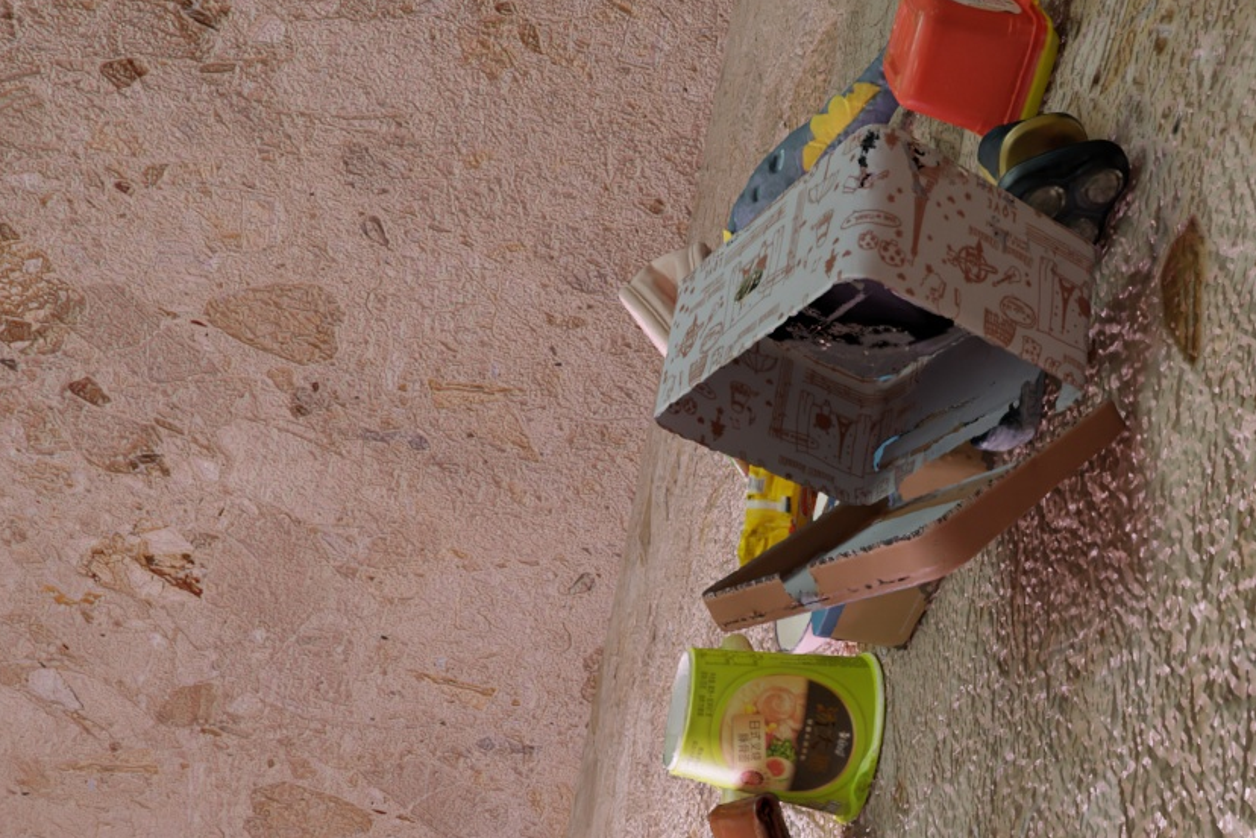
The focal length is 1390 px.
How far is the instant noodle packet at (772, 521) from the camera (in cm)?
90.4
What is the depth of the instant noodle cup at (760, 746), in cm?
89.0
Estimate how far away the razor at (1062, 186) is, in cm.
69.0
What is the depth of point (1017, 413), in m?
0.676
